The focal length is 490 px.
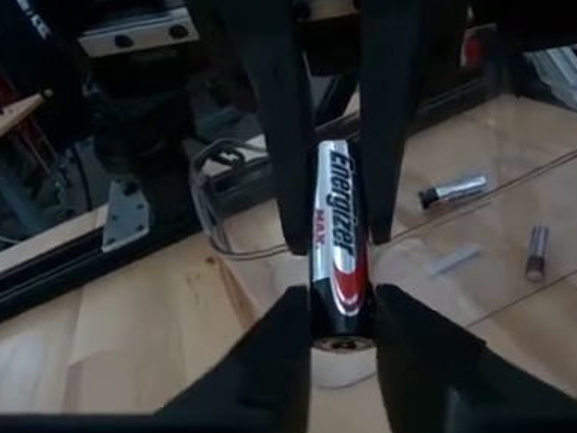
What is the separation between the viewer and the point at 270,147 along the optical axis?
0.12 meters

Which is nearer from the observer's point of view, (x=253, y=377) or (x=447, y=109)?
(x=253, y=377)

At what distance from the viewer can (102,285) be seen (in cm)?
45.9

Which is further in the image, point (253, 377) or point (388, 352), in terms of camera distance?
point (388, 352)

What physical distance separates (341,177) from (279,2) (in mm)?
50

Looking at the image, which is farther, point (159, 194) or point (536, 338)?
point (159, 194)

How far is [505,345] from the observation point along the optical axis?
0.26 m

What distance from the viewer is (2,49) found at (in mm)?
2981

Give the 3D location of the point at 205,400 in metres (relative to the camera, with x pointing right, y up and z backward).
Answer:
(-0.010, -0.023, -0.060)

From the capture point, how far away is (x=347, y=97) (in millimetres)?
468

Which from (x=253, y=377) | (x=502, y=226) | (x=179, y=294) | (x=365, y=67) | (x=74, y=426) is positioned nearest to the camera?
(x=74, y=426)

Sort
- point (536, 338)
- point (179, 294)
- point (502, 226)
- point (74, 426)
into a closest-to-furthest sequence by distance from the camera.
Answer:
point (74, 426) → point (536, 338) → point (502, 226) → point (179, 294)

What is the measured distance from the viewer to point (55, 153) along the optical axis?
333.8 cm

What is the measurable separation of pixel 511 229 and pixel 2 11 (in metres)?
3.48

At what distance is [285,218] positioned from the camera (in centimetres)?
11.8

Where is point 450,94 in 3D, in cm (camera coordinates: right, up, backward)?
(16.7, 12.5, -50.5)

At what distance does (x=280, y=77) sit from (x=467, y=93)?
1.410ft

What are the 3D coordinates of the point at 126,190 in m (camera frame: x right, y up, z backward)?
(-0.186, 0.030, -0.562)

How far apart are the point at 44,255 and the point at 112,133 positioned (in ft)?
0.60

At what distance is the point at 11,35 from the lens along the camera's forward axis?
9.744 feet

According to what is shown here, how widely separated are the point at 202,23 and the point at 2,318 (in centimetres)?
43.9

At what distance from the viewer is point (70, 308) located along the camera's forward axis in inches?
17.52

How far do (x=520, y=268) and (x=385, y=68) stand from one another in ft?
0.73
